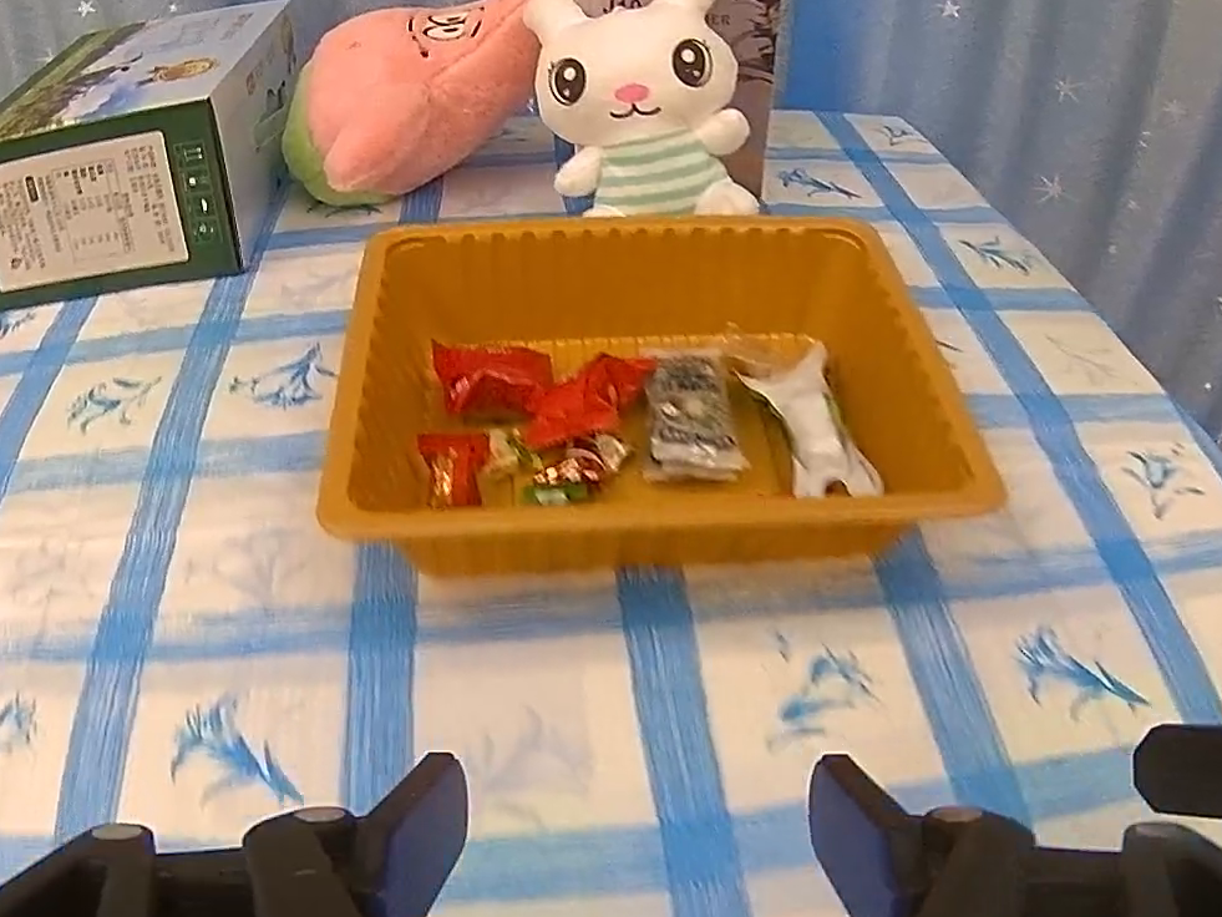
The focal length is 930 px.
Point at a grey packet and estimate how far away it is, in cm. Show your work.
Position in the image: (689, 414)
Opposite edges: (648, 419), (731, 415)
Apparent size = sqrt((731 - 648)**2 + (419 - 415)**2) = 83 px
True size ~ 4.0 cm
Depth = focal length * true size / apparent size = 930 * 4.0 / 83 = 44.8 cm
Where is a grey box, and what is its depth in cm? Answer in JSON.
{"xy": [756, 9], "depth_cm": 53.3}
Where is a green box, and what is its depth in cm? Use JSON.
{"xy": [122, 157], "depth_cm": 47.7}
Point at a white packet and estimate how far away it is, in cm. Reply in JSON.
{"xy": [817, 424], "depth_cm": 43.7}
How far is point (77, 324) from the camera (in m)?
0.519
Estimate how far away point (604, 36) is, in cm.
49.6
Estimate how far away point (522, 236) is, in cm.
46.4
